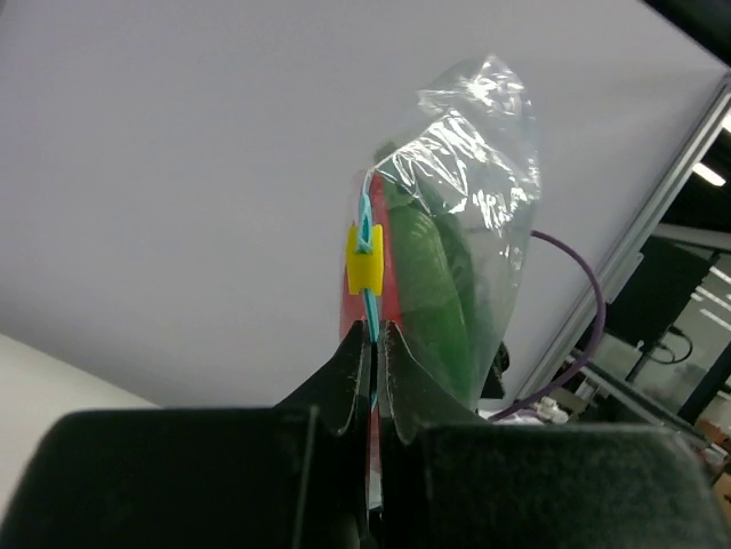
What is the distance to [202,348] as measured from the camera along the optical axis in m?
0.743

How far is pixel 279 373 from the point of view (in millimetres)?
768

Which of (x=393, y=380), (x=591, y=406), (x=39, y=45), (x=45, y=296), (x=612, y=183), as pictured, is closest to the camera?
(x=393, y=380)

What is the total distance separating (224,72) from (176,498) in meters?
0.728

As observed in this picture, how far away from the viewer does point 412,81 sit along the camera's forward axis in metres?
0.686

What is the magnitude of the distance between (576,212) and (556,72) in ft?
0.759

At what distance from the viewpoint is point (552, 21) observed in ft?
2.275

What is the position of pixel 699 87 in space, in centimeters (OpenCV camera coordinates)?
(55.4, -31.6, 74.4)

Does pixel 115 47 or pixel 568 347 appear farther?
pixel 568 347

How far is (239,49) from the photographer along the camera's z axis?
2.132 ft

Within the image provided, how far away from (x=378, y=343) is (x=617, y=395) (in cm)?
93.9

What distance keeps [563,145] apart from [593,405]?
23.09 inches

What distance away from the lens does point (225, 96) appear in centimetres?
66.2

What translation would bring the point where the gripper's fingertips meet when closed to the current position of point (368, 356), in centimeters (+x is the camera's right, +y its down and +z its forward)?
(-0.2, 0.1, -4.0)

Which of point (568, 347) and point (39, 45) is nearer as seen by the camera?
point (39, 45)

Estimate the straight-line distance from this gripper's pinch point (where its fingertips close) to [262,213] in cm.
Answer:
59.4

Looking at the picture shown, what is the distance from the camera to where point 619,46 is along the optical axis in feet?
2.346

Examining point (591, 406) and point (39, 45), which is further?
point (591, 406)

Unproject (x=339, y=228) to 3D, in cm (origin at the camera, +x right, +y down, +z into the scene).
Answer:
(-5.1, -7.6, 72.4)

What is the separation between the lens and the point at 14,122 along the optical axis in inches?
25.30

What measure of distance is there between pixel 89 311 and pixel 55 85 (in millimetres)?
341

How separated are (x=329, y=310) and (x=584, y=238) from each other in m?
0.464

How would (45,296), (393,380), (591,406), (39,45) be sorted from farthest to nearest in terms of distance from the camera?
(591,406), (45,296), (39,45), (393,380)

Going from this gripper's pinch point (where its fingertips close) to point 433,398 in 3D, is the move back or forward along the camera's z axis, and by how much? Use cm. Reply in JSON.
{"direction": "back", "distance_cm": 6.5}

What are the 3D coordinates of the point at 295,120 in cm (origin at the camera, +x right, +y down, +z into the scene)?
(-11.6, -23.6, 68.0)

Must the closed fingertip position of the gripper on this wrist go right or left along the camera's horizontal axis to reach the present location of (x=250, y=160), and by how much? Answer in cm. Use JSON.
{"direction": "left", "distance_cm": 18.7}

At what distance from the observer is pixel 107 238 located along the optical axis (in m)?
0.691
